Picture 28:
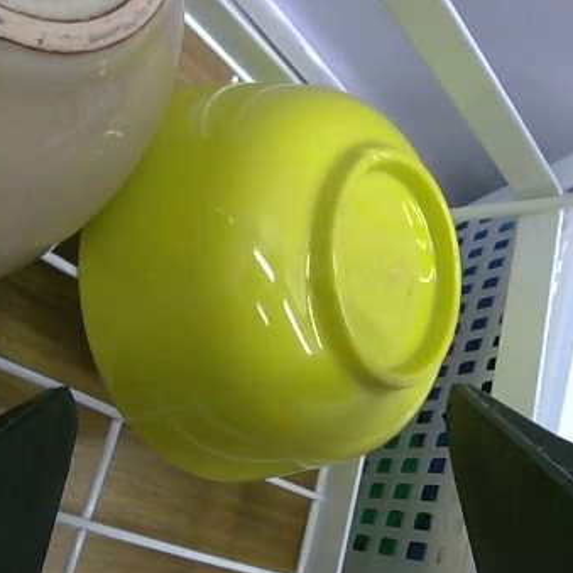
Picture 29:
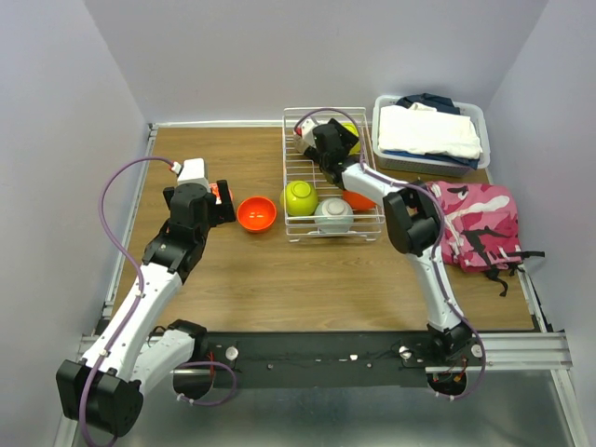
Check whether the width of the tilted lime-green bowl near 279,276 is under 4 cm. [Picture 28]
no
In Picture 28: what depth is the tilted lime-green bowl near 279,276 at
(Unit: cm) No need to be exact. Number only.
14
